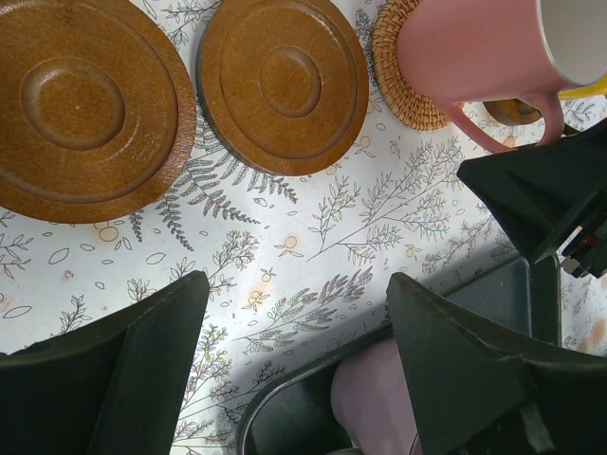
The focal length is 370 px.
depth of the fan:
Not in view
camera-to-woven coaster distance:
0.26 meters
